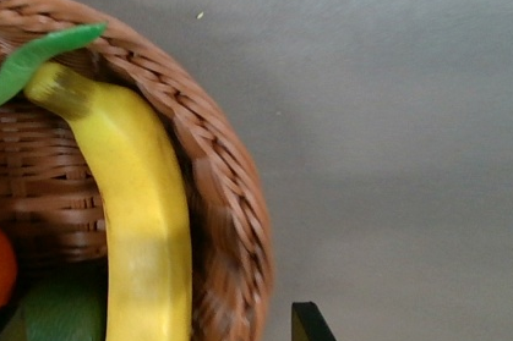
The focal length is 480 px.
Does the basket located at (225,203) fall outside a 0.1 metres radius around the gripper's fingertips? Return a boolean. false
Compared to the banana located at (143,251), is the basket located at (225,203) more to the left or to the right in this photo? right
If the gripper moves 0.069 metres straight forward, do its fingertips undershoot the position level with the banana located at (143,251)? Return a boolean. false
